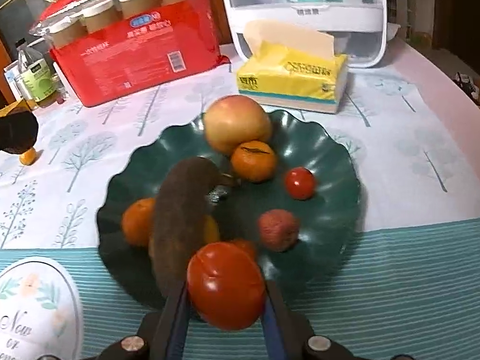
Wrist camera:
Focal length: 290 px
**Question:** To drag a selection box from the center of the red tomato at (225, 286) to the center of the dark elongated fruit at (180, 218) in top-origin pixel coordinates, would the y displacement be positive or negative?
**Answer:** negative

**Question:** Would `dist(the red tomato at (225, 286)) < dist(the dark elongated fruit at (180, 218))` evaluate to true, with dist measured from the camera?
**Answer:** yes

